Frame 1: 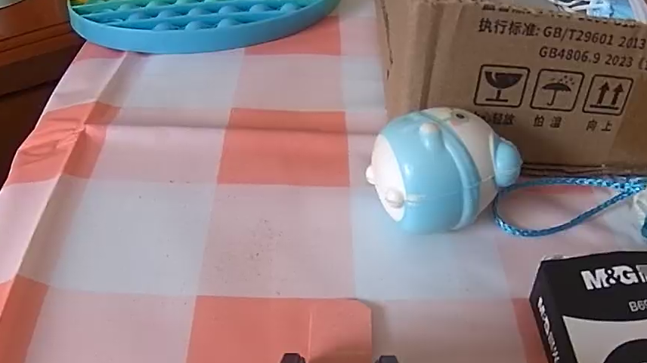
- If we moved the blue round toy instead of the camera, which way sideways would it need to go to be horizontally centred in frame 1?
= left
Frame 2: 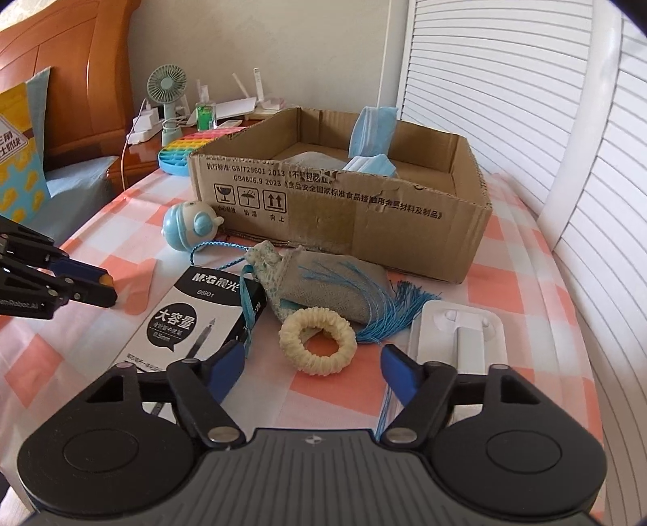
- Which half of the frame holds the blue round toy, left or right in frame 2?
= left
